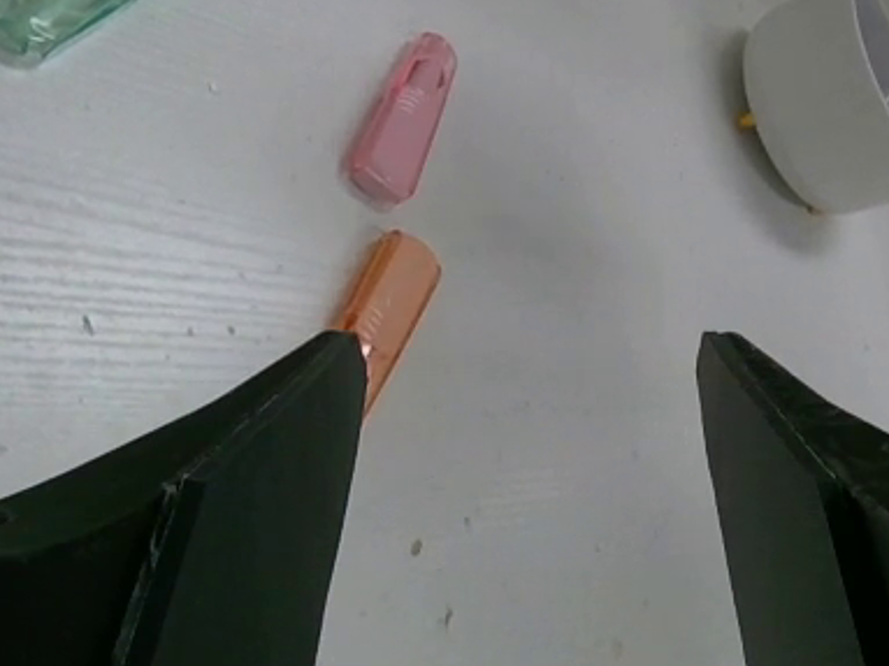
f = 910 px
Query: Nudging the white cup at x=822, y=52 sideways with fingers on its right side in the camera's view: toward the gripper or away from the gripper?
Result: toward the gripper
Query: Which side of the image centre has room free of the white cup, left or right?
Result: left
